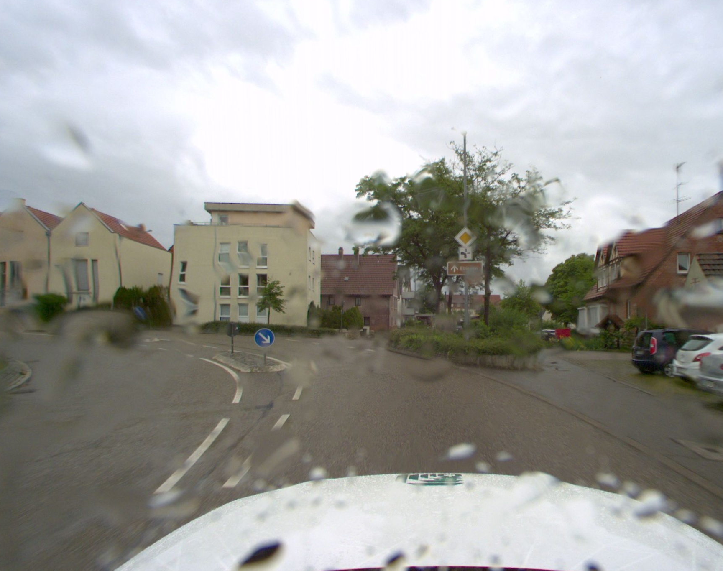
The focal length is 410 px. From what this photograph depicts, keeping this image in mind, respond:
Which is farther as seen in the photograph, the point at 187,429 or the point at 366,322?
the point at 366,322

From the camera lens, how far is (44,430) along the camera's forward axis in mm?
6604

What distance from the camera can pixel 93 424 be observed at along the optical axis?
6788 mm

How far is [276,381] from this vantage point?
1075cm

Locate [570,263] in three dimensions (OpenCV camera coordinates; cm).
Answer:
(2783, -289, 5063)

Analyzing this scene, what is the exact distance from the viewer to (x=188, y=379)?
11408mm

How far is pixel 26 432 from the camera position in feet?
21.2

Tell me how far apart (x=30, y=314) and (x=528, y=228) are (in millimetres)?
43459

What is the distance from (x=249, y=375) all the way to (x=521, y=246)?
11.5 m

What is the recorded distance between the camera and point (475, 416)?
236 inches

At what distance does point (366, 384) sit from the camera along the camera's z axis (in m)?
9.56

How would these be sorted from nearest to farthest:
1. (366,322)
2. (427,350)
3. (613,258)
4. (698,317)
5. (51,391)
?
(51,391), (427,350), (698,317), (613,258), (366,322)

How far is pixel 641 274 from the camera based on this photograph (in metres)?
25.0

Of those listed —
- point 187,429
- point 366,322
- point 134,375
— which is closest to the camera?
point 187,429

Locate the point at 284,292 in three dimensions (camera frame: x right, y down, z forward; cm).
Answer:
(-676, 77, 3932)

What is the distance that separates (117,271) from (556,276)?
169 feet

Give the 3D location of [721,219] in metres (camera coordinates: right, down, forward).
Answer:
(23.94, -4.43, 24.01)

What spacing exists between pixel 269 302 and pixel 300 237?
8.18 meters

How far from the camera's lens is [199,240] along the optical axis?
1582 inches

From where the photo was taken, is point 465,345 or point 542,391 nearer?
point 542,391

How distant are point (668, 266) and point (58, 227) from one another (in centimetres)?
4930

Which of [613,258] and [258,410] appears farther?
[613,258]

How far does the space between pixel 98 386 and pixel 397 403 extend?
814 cm
